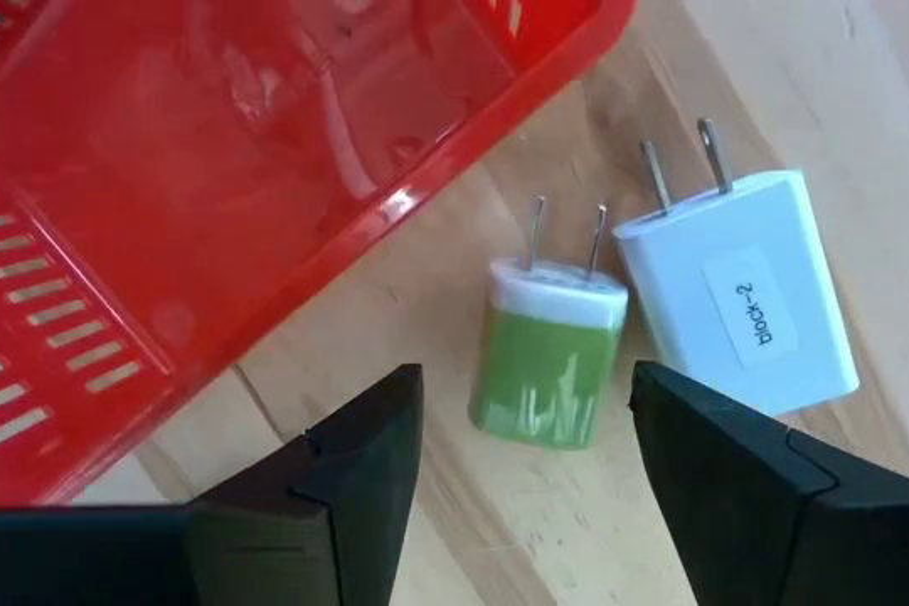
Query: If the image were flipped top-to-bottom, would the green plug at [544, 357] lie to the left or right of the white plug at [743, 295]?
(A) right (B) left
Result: (B)
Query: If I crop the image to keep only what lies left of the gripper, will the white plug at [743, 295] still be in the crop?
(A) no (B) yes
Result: (A)
